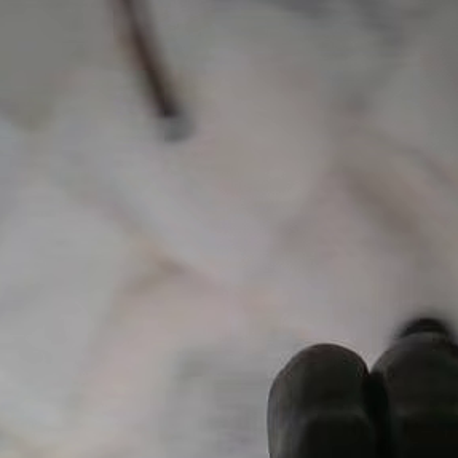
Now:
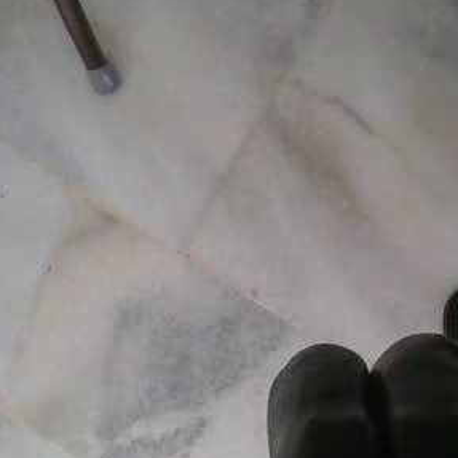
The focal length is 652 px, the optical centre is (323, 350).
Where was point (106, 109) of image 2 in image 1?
[174, 157]
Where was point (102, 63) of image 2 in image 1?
[173, 111]
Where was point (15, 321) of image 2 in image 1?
[71, 371]
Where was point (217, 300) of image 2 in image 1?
[286, 351]
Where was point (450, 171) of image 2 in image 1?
out of view
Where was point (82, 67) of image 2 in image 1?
[151, 116]
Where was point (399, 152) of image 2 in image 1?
out of view
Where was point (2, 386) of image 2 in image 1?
[56, 439]
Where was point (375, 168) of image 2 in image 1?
[450, 218]
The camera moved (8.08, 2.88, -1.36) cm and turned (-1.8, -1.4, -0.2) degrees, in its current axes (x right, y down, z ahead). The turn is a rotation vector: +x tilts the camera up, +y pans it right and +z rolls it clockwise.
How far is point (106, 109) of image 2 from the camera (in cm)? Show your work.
Match in image 1: (174, 157)
Lens distortion: small
With the camera's turn undone = (174, 157) rotated by (1.8, 1.4, 0.2) degrees = (190, 135)
Shift in x = 190 - 106 = 84 px
Pixels from centre = 190 - 323 = -133 px
Depth = (focal length · move right - pixels from centre · move ahead) / shift = (652 · 8.08 - (-133) · (-1.36)) / 84 = (5268.16 - 180.88) / 84 = 5087.28 / 84 = 60.6 cm
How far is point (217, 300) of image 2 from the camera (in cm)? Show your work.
Match in image 1: (286, 351)
Lens distortion: small
With the camera's turn undone = (286, 351) rotated by (1.8, 1.4, 0.2) degrees = (302, 330)
Shift in x = 302 - 217 = 85 px
Pixels from centre = 302 - 323 = -21 px
Depth = (focal length · move right - pixels from centre · move ahead) / shift = (652 · 8.08 - (-21) · (-1.36)) / 85 = (5268.16 - 28.56) / 85 = 5239.6 / 85 = 61.6 cm
